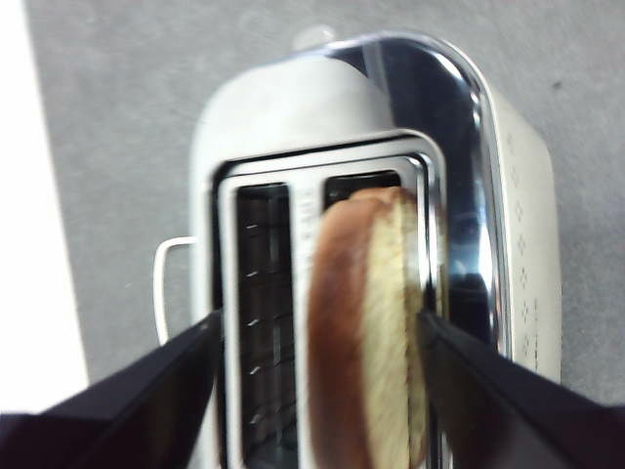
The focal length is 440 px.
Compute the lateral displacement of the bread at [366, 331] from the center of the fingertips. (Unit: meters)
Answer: right by 0.016 metres
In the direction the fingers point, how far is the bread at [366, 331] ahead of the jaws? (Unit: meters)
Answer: 0.015 metres
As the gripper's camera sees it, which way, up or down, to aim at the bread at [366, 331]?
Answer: down
